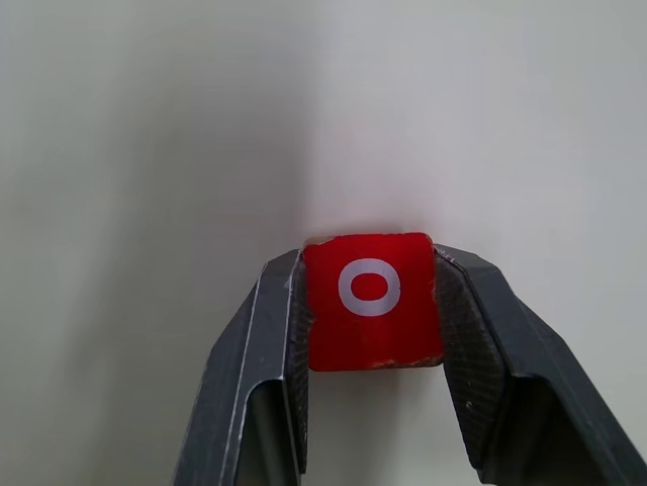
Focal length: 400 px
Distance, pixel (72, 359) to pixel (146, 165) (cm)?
5.1 cm
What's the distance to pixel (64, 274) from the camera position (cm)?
9.8 cm
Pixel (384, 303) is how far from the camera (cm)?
9.1 cm
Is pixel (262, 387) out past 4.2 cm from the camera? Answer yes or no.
yes
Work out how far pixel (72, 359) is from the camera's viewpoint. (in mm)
94 mm
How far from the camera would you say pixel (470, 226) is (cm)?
10.8 cm
